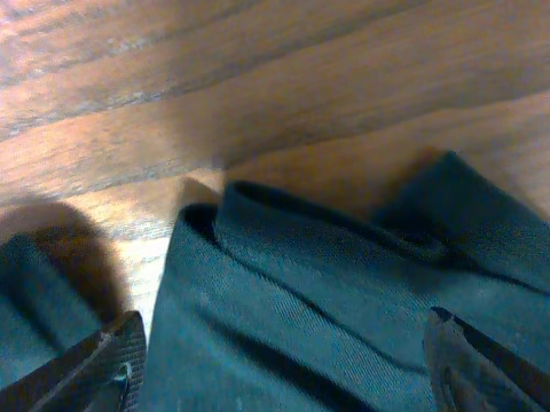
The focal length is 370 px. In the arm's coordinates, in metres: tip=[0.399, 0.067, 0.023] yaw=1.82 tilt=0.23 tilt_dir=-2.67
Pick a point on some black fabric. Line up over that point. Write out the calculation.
Black fabric: pixel (301, 287)
Where the gripper would land: (287, 288)
Gap right in the image ≈ 0.004 m
Gap up in the image ≈ 0.000 m
Image right, in the arm's axes = (cos(yaw), sin(yaw)) = (cos(1.82), sin(1.82)) = (-0.247, 0.969)
Image up, in the arm's axes = (-sin(yaw), cos(yaw)) = (-0.969, -0.247)
Move = gap right · image right + gap up · image up = 0.004 · (-0.247, 0.969) + 0.000 · (-0.969, -0.247) = (-0.001, 0.004) m
New position = tip + move = (0.399, 0.067) + (-0.001, 0.004) = (0.398, 0.071) m
Length of the move = √((-0.001)² + 0.004²) = 0.004 m
Lined up before moving (within 0.02 m)? 0.004 < 0.02, so yes
